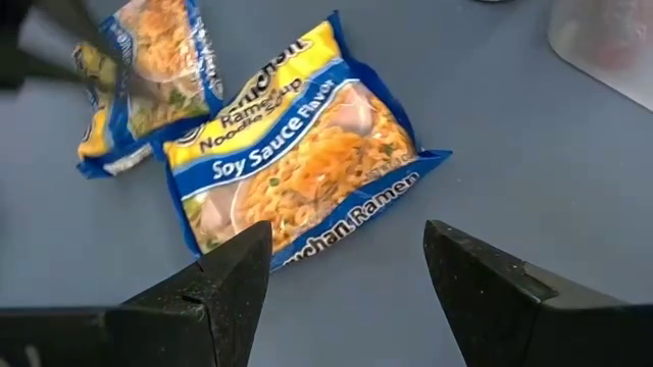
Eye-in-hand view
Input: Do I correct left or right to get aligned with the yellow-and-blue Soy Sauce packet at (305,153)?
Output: Left.
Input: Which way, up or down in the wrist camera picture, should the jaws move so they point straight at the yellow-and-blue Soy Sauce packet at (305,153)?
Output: Up.
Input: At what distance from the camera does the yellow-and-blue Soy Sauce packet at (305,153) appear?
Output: 6 inches.
